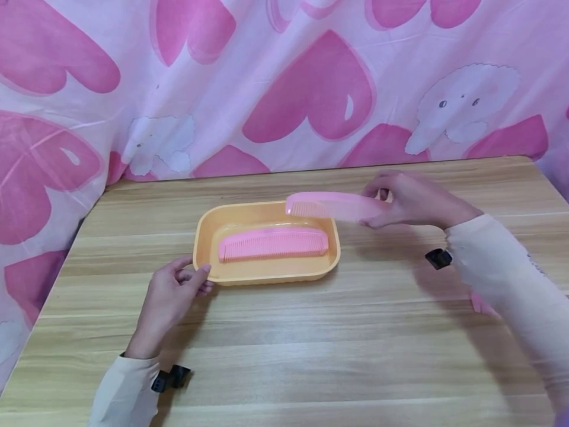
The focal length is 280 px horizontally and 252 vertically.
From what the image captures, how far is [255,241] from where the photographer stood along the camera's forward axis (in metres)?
0.488

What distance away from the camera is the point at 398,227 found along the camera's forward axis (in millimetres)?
550

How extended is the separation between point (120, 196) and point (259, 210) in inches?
13.19

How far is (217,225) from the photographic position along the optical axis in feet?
1.793

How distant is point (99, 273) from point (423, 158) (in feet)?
2.370

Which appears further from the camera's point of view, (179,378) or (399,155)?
(399,155)

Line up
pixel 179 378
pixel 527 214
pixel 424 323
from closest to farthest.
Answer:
pixel 179 378
pixel 424 323
pixel 527 214

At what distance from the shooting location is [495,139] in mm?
607

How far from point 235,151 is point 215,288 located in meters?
0.308

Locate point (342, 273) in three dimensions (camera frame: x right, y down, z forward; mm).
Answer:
(103, 119, 494)

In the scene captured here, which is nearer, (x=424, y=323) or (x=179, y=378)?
(x=179, y=378)

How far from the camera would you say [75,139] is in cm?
49.2

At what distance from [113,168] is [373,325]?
620mm

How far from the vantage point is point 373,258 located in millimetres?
509

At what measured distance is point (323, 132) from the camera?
1.845ft

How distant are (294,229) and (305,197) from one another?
8.4cm

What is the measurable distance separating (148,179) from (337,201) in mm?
453

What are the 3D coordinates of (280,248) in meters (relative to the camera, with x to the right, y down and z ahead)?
(-0.007, 0.070, 0.492)

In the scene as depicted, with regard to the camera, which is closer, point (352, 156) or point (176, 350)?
point (176, 350)

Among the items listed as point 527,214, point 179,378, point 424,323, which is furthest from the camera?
point 527,214

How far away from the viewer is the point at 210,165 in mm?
609

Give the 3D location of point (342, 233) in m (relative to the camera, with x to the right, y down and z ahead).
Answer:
(0.112, 0.042, 0.539)

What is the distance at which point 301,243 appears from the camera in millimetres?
493
